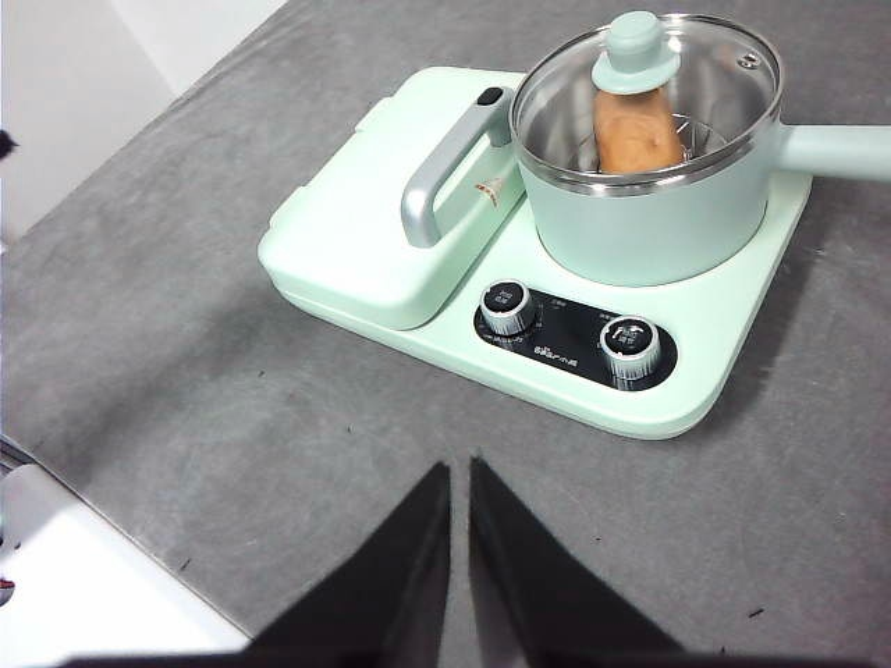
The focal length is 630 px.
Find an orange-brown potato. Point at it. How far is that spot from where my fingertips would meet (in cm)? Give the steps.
Where the fingertips would meet: pixel (461, 482), depth ~ 12.3 cm
Orange-brown potato: pixel (635, 135), depth ~ 37.6 cm
Forward = object depth - fingertip depth = 37.6 - 12.3 = 25.3 cm
Right of the fingertips ~ 10.6 cm
Down from the fingertips ~ -14.7 cm
Total distance = sqrt(forward**2 + right**2 + down**2) = sqrt(25.3**2 + 10.6**2 + (-14.7)**2) = 31.1 cm
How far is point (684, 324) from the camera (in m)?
0.381
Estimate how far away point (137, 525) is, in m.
0.475
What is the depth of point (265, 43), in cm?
93.8
